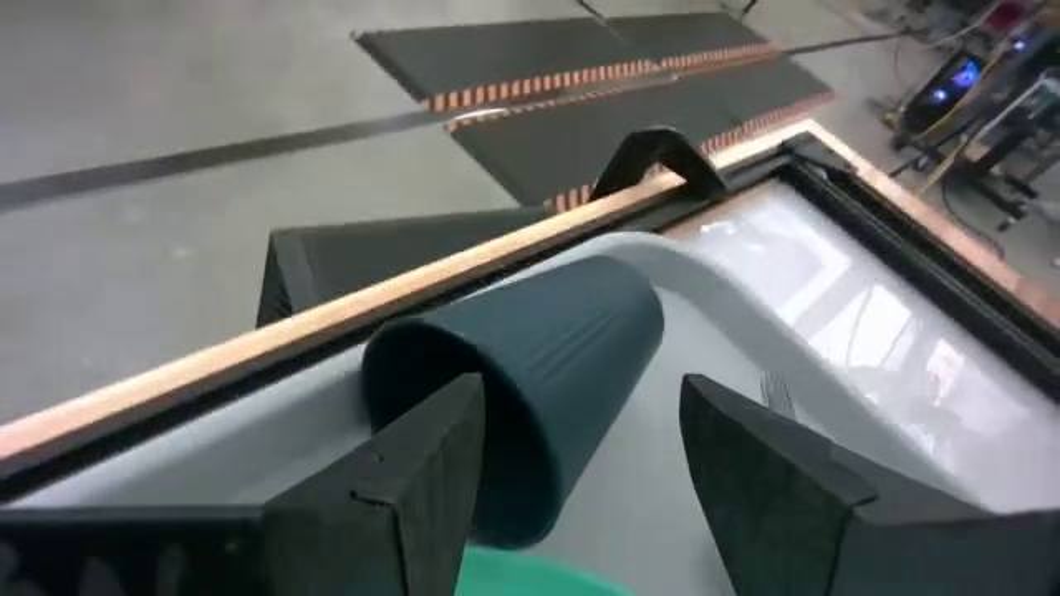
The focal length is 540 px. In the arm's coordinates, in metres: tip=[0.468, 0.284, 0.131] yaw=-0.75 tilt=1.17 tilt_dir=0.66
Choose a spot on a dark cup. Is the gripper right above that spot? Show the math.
Dark cup: at (557, 333)
Going straight down, the gripper lands at: (482, 537)
Offset right in the image ≈ 0.010 m
Offset up in the image ≈ 0.050 m
Image right, in the arm's axes = (cos(yaw), sin(yaw)) = (cos(-0.75), sin(-0.75)) = (0.732, -0.682)
Image up, in the arm's axes = (-sin(yaw), cos(yaw)) = (0.682, 0.732)
Move = offset right * image right + offset up * image up = 0.010 * (0.732, -0.682) + 0.050 * (0.682, 0.732) = (0.041, 0.030) m
Goal = tip + move = (0.468, 0.284) + (0.041, 0.030) = (0.509, 0.314) m
Length of the move = sqrt(0.041^2 + 0.030^2) = 0.051 m
Lined up (within 0.02 m)? 0.051 >= 0.02, so no
